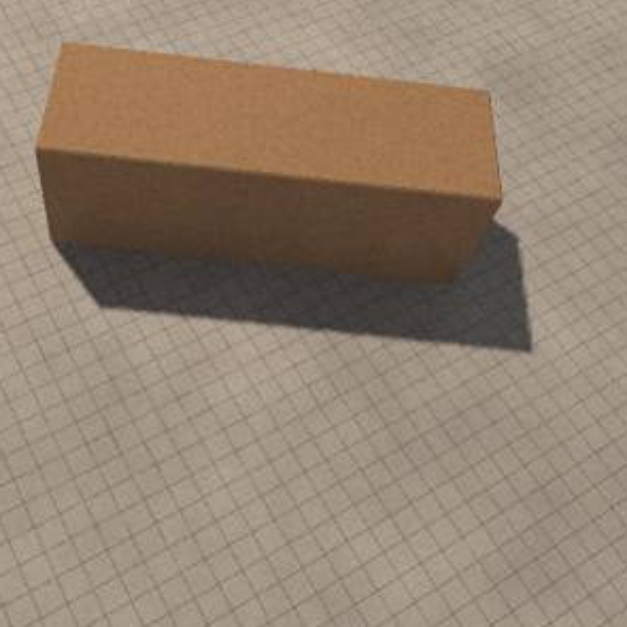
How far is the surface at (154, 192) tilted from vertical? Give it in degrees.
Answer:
0 degrees
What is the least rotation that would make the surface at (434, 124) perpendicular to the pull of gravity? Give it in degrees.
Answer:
0 degrees
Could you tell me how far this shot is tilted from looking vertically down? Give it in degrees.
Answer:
30 degrees
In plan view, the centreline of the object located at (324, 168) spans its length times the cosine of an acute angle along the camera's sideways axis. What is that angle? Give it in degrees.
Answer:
1 degree
